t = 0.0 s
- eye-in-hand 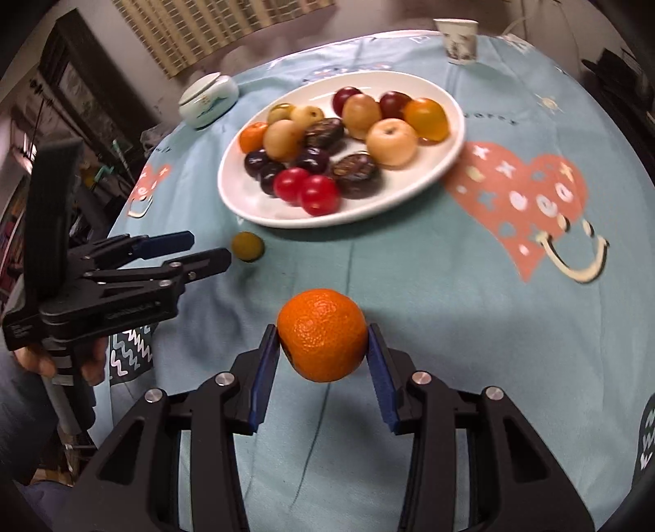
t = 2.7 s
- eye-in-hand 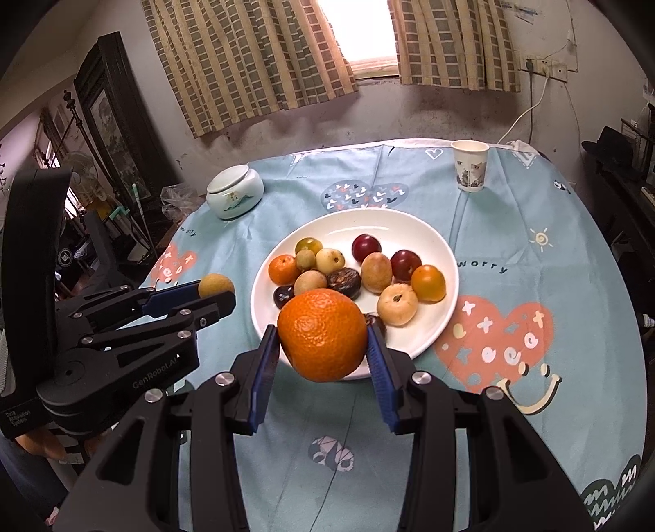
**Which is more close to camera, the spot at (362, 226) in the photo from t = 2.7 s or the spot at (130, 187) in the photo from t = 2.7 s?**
Of the spot at (362, 226) in the photo from t = 2.7 s and the spot at (130, 187) in the photo from t = 2.7 s, the camera is closer to the spot at (362, 226) in the photo from t = 2.7 s.

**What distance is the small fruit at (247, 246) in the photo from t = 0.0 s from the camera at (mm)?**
The camera sees the small fruit at (247, 246) in the photo from t = 0.0 s at a depth of 203 mm.

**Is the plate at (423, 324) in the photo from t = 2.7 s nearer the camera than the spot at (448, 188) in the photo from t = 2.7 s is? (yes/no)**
yes

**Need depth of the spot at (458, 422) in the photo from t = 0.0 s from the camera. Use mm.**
The distance from the camera to the spot at (458, 422) in the photo from t = 0.0 s is 60 mm.

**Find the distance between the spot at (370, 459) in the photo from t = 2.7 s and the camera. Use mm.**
The spot at (370, 459) in the photo from t = 2.7 s sits 181 mm from the camera.

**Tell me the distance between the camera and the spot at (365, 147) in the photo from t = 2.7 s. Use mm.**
The spot at (365, 147) in the photo from t = 2.7 s appears at a camera distance of 576 mm.

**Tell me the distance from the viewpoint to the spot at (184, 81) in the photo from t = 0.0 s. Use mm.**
The spot at (184, 81) in the photo from t = 0.0 s is at a depth of 919 mm.

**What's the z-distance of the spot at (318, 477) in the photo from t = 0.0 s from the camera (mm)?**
The distance from the camera to the spot at (318, 477) in the photo from t = 0.0 s is 121 mm.

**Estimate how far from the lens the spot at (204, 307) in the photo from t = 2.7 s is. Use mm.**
Measured from the camera, the spot at (204, 307) in the photo from t = 2.7 s is 143 mm away.

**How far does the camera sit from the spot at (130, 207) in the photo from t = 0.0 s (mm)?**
From the lens, the spot at (130, 207) in the photo from t = 0.0 s is about 352 mm away.

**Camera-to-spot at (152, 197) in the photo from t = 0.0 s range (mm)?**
The distance between the camera and the spot at (152, 197) in the photo from t = 0.0 s comes out to 353 mm.

